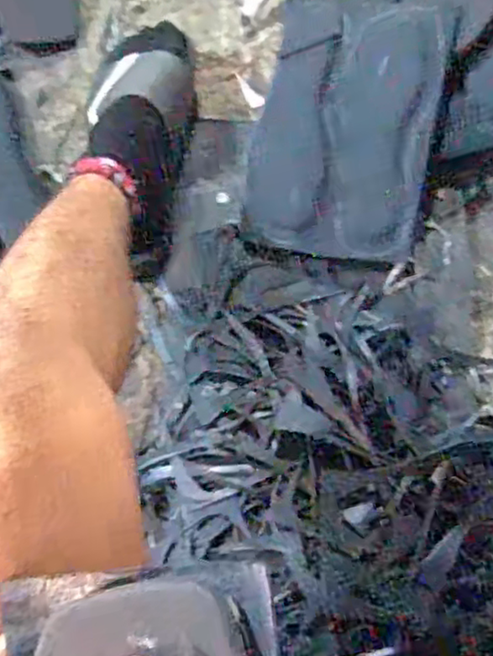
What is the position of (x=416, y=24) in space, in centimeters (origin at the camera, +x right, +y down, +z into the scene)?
(16.7, -29.7, 64.1)

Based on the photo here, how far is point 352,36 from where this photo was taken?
0.65m

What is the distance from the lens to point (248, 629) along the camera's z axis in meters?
0.19

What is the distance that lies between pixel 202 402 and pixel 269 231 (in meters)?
0.19

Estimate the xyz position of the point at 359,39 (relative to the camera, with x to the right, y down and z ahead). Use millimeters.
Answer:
(112, -288, 652)

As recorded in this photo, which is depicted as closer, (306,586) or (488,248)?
(306,586)

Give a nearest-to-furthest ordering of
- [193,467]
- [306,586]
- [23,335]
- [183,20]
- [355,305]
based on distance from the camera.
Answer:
1. [23,335]
2. [306,586]
3. [193,467]
4. [355,305]
5. [183,20]

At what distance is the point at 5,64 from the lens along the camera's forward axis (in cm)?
68.7

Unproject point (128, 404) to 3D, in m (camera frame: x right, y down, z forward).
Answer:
(-0.109, 0.071, 0.615)

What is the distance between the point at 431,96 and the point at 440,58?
0.04 m

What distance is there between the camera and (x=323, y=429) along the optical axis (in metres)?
0.54

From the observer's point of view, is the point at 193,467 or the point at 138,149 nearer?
the point at 193,467

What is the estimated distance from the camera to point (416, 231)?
62.4 cm

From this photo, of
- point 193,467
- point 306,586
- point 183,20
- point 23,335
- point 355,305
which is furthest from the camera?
point 183,20

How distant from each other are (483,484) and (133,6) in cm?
61.0

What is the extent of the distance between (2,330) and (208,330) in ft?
1.10

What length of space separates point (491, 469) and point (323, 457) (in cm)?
15.1

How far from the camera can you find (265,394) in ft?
1.88

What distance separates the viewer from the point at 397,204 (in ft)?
2.06

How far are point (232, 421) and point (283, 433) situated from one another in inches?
1.88

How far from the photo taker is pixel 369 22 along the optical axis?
2.146 ft

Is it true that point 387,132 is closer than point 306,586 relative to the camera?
No

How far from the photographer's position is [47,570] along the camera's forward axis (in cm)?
23.2
